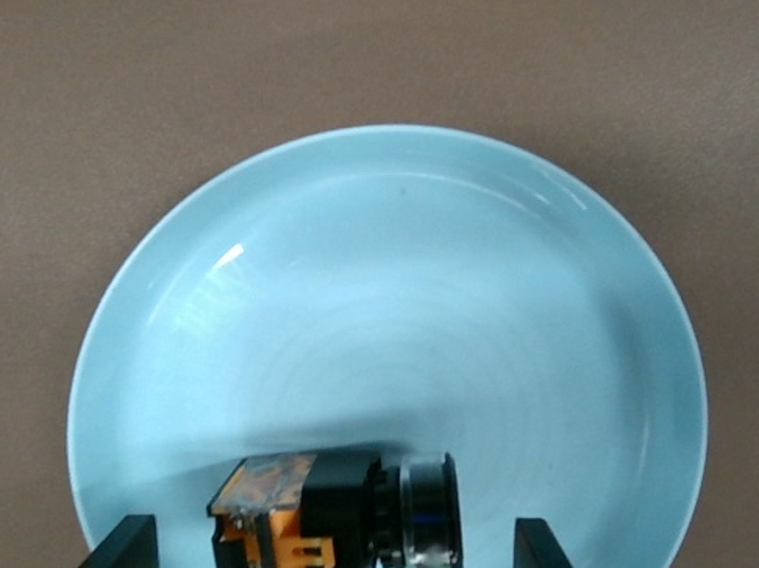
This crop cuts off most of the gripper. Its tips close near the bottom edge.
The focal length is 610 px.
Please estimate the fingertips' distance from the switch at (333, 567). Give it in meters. 0.007 meters.
